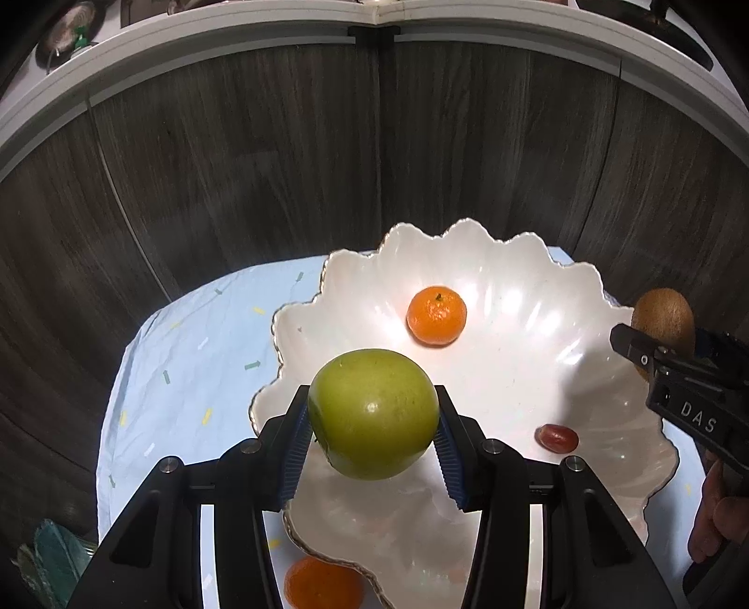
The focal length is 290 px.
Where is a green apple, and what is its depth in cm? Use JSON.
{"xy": [373, 404], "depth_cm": 7.7}
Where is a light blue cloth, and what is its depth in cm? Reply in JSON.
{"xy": [193, 368], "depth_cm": 22.0}
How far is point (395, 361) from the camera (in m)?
0.088
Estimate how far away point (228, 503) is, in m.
0.048
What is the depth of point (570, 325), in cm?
20.9
